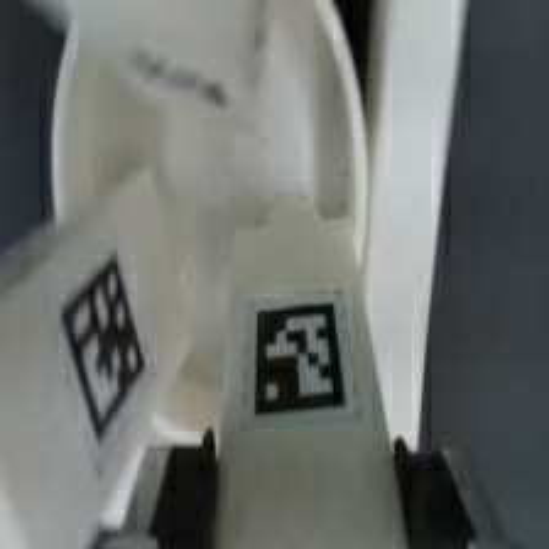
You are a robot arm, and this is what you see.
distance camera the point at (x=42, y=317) 3.4 in
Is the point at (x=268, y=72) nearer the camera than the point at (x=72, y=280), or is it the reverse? The point at (x=72, y=280)
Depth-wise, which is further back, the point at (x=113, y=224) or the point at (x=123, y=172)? The point at (x=123, y=172)
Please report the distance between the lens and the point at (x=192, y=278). 6.1 in
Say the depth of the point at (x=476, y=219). 6.0 in
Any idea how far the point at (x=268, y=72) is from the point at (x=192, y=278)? 2.1 in
